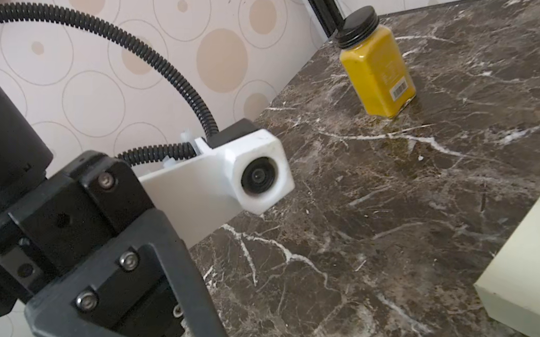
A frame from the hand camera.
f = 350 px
Q1. How far does the camera sit from pixel (539, 232) (m)? Number only.
A1. 0.218

Q2. what depth is pixel (6, 287) at
Answer in m. Number only.
A2. 0.125

Q3. Depth of pixel (211, 20) minus depth of pixel (489, 182) (m)? Number only.
A3. 0.361

Q4. What is the distance between the camera and pixel (210, 81) (m)? Number only.
A4. 0.680

Q5. Depth check: which is nearer the camera, pixel (421, 80) or pixel (486, 82)?
A5. pixel (486, 82)

